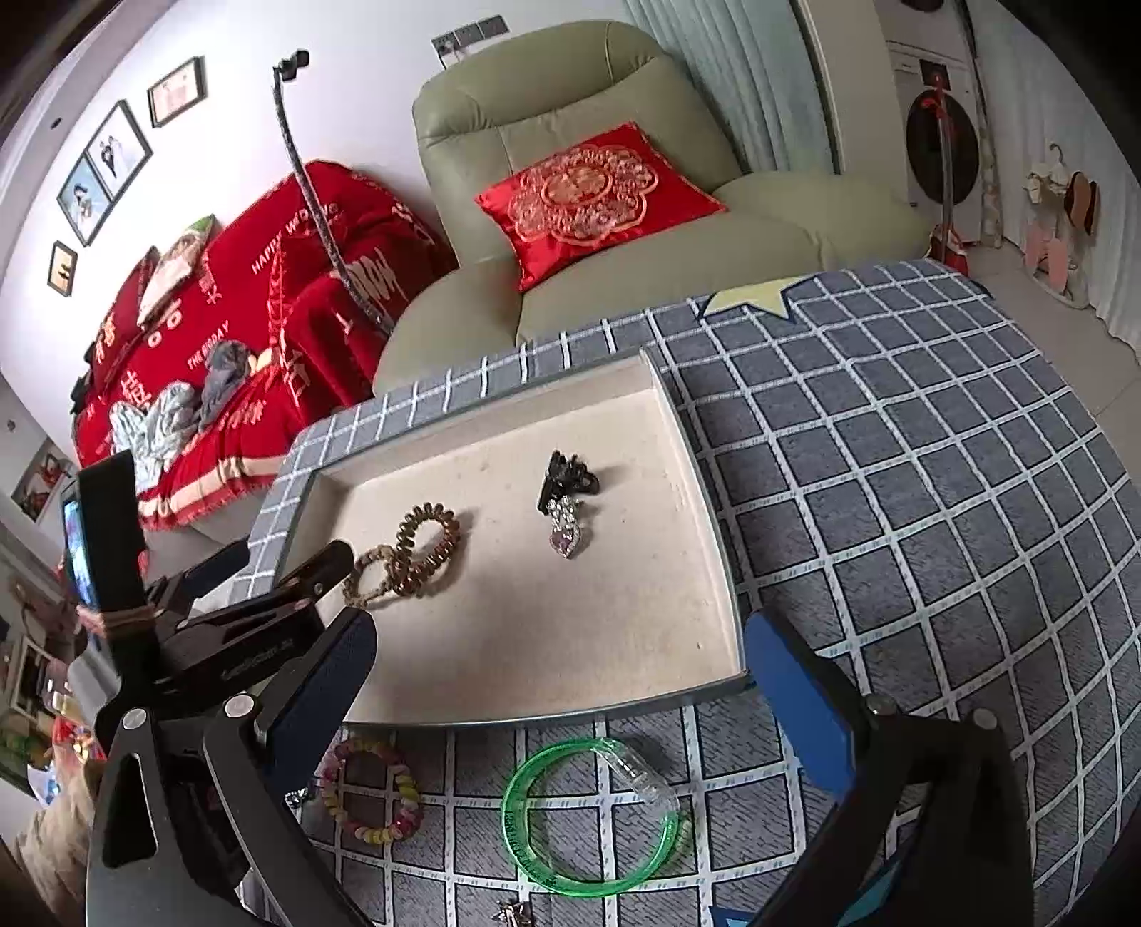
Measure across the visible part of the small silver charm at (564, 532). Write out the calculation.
Actual size ≈ 3.3 cm
Endpoints: (561, 497), (567, 558)
Size in pixels = √((567 − 561)² + (558 − 497)²) = 61 px
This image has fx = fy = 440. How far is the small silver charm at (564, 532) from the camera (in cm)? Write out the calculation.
Depth = focal length × actual size / size in pixels = 440 × 3.3 / 61 = 23.8 cm
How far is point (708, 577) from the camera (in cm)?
19.8
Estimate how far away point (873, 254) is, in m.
0.450
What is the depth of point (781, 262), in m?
0.504
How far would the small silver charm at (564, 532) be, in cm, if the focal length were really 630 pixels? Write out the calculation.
Depth = focal length × actual size / size in pixels = 630 × 3.3 / 61 = 34.1 cm
